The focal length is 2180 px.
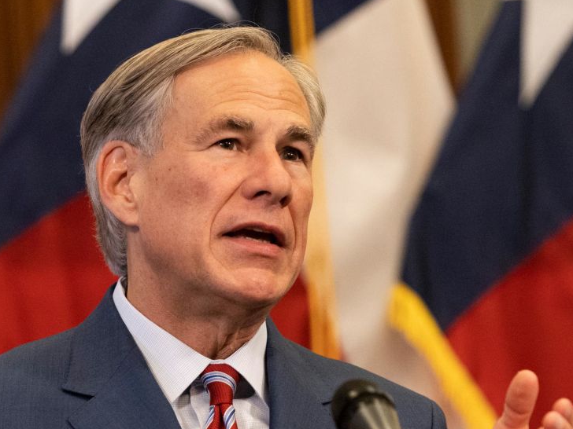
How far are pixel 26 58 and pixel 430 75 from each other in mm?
1191

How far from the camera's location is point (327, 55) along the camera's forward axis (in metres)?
6.29

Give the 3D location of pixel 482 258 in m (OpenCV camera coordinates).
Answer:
(0.56, 0.12, 6.21)

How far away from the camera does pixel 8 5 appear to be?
20.0ft

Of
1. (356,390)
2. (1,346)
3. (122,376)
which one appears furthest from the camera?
(1,346)

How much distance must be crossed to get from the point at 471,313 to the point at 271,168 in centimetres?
262

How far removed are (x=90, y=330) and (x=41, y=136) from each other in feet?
6.86

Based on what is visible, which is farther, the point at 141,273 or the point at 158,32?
the point at 158,32

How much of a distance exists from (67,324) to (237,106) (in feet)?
7.33

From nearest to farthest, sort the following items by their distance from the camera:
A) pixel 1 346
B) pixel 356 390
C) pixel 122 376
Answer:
pixel 356 390
pixel 122 376
pixel 1 346

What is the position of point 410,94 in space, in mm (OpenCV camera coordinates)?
(359, -348, 6351)

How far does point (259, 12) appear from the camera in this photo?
630cm

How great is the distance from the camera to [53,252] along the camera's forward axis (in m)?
5.82

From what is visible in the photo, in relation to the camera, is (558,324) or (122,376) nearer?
(122,376)

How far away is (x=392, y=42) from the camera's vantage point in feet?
20.8

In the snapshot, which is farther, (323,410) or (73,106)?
(73,106)

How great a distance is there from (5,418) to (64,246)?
8.51 ft

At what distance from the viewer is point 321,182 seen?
6.22m

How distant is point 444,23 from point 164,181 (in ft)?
10.6

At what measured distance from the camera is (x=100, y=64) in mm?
5809

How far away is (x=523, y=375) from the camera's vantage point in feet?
10.1

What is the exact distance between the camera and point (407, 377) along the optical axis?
6.22m

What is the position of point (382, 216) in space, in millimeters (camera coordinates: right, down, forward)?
(275, 6, 6252)
